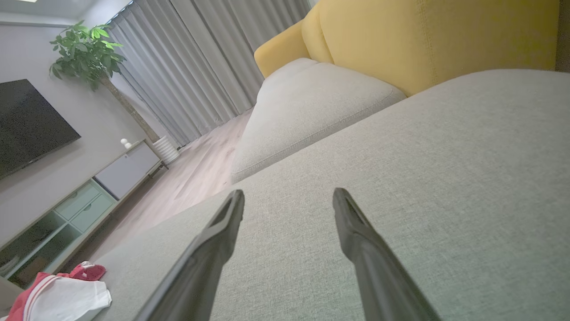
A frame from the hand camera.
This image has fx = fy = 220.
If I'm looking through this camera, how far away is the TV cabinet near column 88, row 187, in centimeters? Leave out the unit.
196.2
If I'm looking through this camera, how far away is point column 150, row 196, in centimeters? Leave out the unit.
233.5
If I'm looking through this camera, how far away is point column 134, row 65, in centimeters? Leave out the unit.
330.1
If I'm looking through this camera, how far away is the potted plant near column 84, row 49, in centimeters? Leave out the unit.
240.6
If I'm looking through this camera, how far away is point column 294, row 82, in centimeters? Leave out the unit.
117.6
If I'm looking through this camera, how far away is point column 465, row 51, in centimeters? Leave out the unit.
45.1
